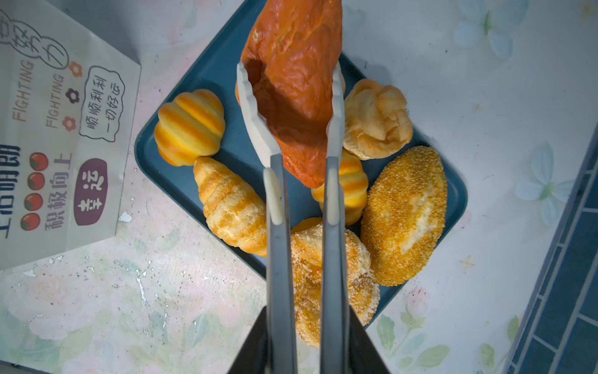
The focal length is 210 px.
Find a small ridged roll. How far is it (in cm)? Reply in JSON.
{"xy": [233, 205], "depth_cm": 23.4}
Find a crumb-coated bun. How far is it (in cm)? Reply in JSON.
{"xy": [405, 207], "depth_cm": 23.1}
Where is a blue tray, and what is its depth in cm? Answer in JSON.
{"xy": [212, 72], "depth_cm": 26.4}
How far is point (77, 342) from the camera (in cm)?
28.8
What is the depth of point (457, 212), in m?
0.29
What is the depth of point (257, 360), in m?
0.07
